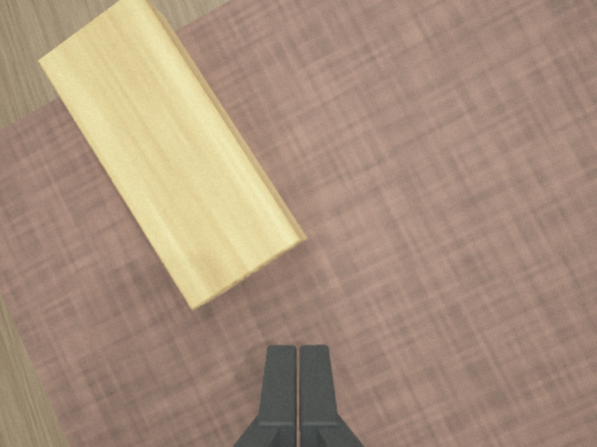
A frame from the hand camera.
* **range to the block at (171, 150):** 0.144 meters.
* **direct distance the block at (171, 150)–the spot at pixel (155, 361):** 0.076 meters.
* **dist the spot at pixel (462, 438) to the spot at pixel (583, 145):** 0.102 meters.
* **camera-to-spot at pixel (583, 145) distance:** 0.151 meters.
